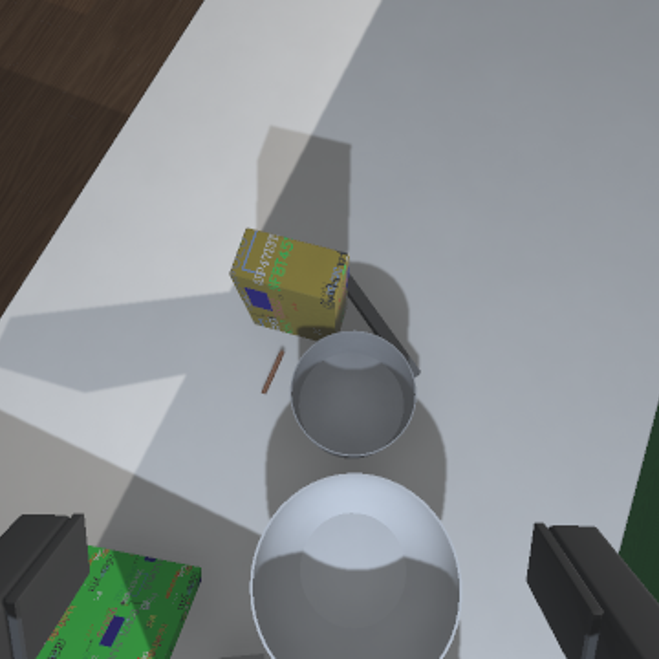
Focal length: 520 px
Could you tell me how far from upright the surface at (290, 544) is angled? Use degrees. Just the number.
42

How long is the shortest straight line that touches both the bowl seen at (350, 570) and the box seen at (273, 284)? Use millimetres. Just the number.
120

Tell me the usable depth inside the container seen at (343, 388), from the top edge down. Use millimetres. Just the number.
65

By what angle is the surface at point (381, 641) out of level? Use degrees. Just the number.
47

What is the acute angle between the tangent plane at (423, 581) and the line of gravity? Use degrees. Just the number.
41

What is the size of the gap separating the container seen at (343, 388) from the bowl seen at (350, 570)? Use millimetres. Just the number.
13

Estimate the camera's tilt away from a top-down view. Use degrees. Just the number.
17

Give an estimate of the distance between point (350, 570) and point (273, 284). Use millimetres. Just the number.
248

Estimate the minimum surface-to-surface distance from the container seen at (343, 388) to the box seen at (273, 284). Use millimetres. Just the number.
6

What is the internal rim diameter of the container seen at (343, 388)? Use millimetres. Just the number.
100

